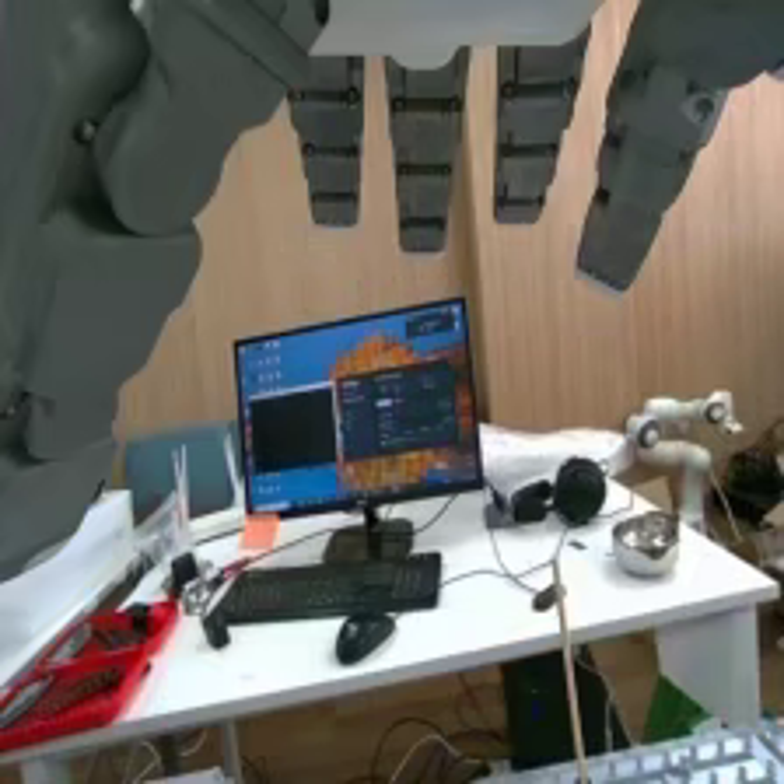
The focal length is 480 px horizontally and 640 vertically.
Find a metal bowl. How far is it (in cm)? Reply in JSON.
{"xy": [645, 544], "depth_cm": 81.9}
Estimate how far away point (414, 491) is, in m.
1.069
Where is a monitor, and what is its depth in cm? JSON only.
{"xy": [369, 411], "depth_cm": 108.9}
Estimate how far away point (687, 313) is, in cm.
276.0
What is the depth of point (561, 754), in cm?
102.6
